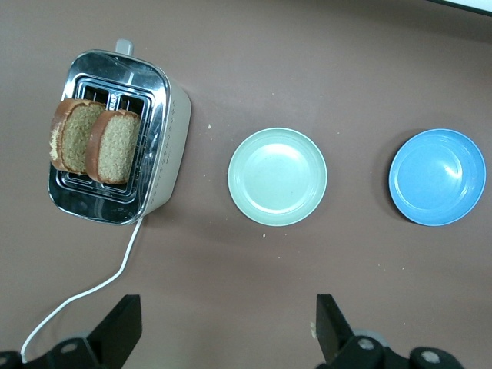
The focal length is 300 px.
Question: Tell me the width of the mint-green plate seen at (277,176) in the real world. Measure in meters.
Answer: It's about 0.198 m across.

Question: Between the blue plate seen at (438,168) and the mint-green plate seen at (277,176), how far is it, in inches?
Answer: Looks like 13.0 in.

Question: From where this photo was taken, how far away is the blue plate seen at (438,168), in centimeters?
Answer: Roughly 60.8 cm from the viewpoint.

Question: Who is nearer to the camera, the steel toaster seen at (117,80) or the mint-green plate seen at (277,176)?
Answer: The steel toaster is nearer.

